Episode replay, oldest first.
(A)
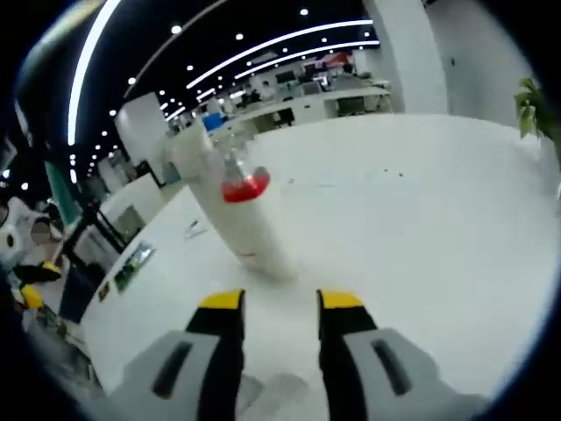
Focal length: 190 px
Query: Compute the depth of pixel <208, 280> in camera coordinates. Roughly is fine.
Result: Approximately 10 inches
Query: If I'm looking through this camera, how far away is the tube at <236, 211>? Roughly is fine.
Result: Approximately 6 inches
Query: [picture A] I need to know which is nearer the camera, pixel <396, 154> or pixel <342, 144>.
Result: Pixel <396, 154>
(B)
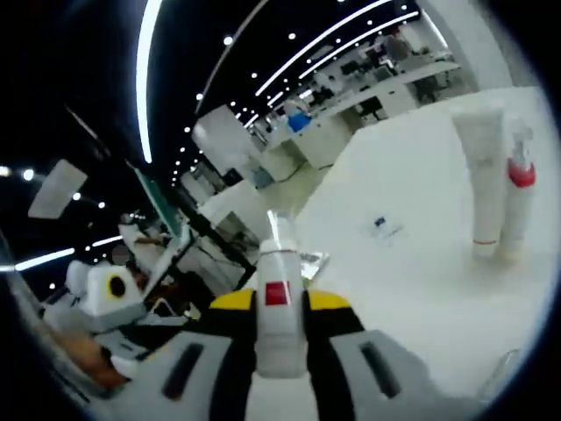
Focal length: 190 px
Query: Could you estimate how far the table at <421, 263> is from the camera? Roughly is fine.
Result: Approximately 8 inches
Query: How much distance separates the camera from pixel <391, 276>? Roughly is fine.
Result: Approximately 9 inches
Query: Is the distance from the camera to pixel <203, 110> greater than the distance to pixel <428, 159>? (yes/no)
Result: Yes
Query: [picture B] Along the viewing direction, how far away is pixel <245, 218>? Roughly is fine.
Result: Approximately 77 inches
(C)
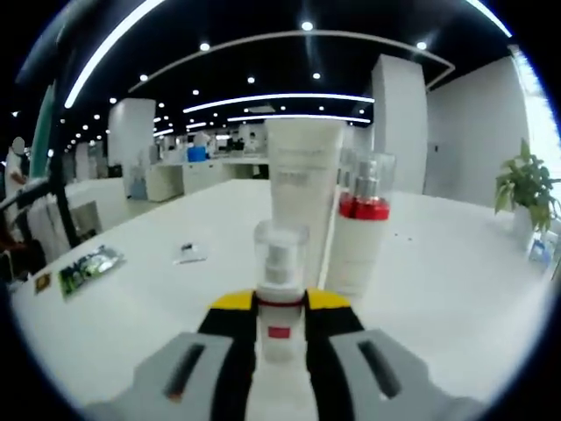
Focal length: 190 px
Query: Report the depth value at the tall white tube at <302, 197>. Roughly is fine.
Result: Approximately 5 inches
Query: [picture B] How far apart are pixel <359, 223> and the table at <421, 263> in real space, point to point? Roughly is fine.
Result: Approximately 7 inches
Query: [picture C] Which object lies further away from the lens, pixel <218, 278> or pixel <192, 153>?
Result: Pixel <192, 153>
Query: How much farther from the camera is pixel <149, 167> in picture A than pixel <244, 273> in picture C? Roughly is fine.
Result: 128 inches
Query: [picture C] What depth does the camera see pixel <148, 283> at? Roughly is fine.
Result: Approximately 8 inches
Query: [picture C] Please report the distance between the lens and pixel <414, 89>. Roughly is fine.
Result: Approximately 62 inches
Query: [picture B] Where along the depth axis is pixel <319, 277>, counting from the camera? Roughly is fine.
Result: Approximately 13 inches
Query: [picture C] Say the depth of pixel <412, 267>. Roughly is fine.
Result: Approximately 9 inches
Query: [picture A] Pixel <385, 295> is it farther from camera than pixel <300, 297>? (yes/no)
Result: No
